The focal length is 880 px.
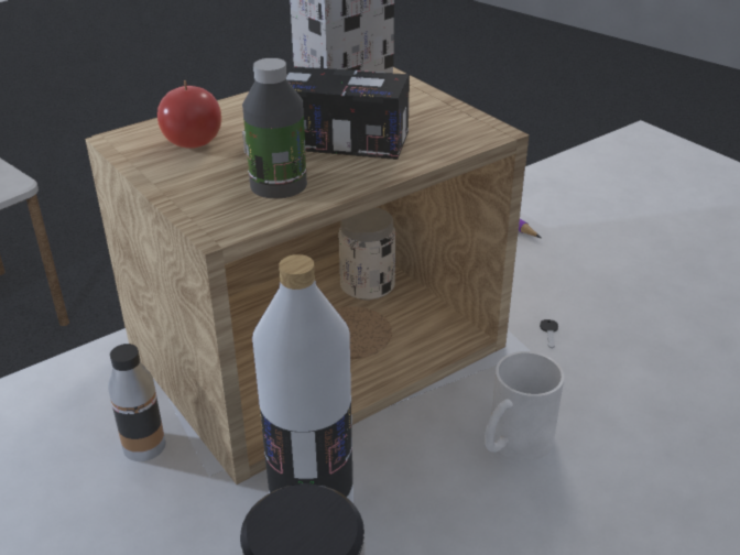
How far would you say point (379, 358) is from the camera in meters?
1.100

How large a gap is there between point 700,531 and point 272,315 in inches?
19.62

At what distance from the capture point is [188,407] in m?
1.007

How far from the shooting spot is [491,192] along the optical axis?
1030mm

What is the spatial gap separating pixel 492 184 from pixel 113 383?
0.479m

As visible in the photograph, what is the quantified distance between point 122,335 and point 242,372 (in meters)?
0.199

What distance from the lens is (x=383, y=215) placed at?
1.171m

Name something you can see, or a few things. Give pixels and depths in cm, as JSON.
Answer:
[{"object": "key", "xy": [550, 329], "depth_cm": 116.9}, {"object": "box", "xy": [352, 110], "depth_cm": 90.4}, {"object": "bottle", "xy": [134, 405], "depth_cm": 93.5}]

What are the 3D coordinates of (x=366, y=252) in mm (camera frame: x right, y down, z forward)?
(-5, -32, 1148)

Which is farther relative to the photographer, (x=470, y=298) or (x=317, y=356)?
(x=470, y=298)

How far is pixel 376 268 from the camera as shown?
1.164 metres

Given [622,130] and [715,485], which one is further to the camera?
[622,130]

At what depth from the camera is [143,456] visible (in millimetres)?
979

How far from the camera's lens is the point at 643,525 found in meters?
0.911

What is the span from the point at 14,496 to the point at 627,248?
90.8 centimetres

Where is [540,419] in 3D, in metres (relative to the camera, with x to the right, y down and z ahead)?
(0.182, 0.152, 0.948)

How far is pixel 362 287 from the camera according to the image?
3.875 feet
